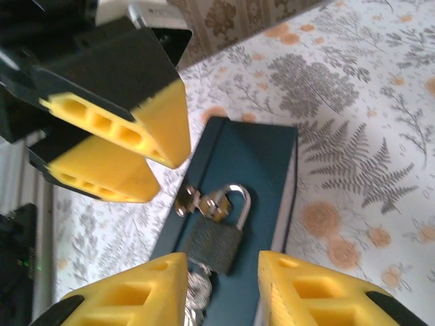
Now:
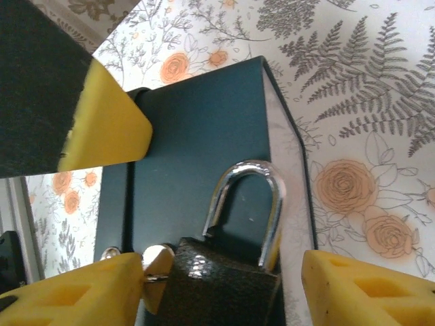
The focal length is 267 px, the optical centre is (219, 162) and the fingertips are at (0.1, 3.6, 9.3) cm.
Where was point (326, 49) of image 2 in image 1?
[322, 132]
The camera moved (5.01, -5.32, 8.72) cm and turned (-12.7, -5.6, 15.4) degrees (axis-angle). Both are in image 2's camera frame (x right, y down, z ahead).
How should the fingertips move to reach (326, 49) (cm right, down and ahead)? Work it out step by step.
Same point in image 1: (322, 132)
Lens distortion: small, but the shift is too small to rely on once the turn is undone
Depth ≈ 22.1 cm
Right of the camera ≈ 9.0 cm
Down from the camera ≈ -9.5 cm
Offset = (right, down, depth) - fingertips = (9.0, -9.5, 22.1) - (0.1, 3.6, 9.3) = (8.9, -13.1, 12.8) cm
Is that point where the fingertips would close? no
